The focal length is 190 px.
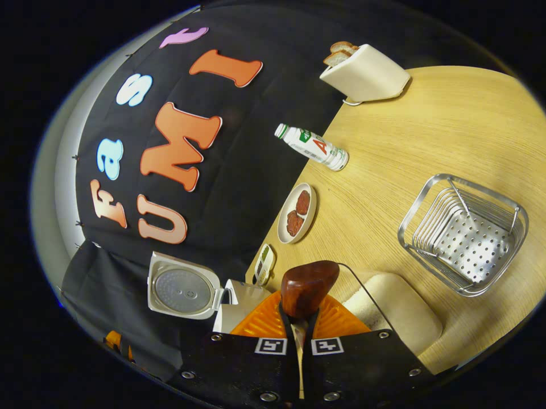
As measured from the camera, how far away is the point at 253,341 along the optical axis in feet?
0.205

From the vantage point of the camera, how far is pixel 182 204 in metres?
0.739

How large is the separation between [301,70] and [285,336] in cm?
78.8

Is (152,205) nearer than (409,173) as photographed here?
No

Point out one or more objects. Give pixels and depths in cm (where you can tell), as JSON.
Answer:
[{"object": "clear rice container", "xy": [401, 309]}, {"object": "metal wire chopstick holder", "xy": [463, 234]}, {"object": "small seasoning tray", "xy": [265, 264], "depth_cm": 65.5}, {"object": "open rice cooker", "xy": [233, 309], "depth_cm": 27.4}, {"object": "dark wooden spoon", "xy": [309, 287], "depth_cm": 8.2}, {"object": "bottle", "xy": [311, 148], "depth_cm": 38.2}]

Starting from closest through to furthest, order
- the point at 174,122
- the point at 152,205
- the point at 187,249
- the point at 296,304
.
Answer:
1. the point at 296,304
2. the point at 174,122
3. the point at 152,205
4. the point at 187,249

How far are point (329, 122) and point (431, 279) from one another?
681mm

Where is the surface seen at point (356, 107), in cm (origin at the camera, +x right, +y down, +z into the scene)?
(24.4, -34.5, 44.8)

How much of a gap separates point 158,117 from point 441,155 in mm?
849

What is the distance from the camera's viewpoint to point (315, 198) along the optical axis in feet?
1.557

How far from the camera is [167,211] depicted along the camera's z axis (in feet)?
2.432

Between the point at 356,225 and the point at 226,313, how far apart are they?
29.7 centimetres

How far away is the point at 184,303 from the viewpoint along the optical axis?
42.8 cm

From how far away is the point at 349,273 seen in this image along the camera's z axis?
0.277 meters

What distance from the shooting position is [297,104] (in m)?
0.584

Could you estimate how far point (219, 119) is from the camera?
587 mm

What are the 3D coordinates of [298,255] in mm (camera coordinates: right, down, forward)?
(68, 158, 478)

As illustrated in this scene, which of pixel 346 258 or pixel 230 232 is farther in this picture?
pixel 230 232
